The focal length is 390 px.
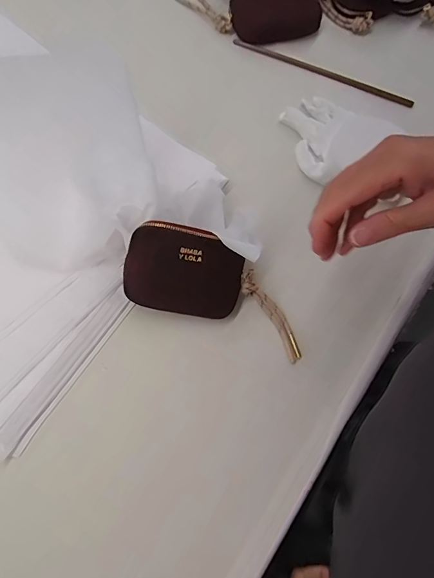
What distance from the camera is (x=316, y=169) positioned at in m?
0.452

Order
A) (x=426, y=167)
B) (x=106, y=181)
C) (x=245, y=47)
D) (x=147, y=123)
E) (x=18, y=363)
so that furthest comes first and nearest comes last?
(x=245, y=47), (x=147, y=123), (x=18, y=363), (x=106, y=181), (x=426, y=167)

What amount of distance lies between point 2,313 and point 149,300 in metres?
0.147

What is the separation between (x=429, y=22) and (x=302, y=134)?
285 millimetres

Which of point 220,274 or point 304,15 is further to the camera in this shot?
point 304,15

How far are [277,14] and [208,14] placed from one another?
97mm

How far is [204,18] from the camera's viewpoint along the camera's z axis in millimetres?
539

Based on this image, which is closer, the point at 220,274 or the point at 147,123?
the point at 220,274

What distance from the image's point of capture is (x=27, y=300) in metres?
0.382

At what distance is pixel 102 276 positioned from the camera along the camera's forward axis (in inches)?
15.01

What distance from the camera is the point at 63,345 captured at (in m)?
0.369

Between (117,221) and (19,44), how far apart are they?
1.097ft

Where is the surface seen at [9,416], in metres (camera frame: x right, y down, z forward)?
(-0.184, 0.113, 0.342)

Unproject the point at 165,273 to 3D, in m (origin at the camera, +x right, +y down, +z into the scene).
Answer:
(-0.048, -0.015, 0.355)

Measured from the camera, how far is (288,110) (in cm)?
47.3

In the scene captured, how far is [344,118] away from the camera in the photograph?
478mm

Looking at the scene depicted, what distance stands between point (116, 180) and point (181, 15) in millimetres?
367

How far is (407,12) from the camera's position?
55.9 cm

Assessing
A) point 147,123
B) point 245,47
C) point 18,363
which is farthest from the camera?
point 245,47

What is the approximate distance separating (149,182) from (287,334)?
0.199 m

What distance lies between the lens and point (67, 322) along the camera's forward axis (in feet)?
1.234

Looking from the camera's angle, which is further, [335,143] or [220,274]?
[335,143]

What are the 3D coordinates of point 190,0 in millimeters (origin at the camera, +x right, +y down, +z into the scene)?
(-38, -411, 549)
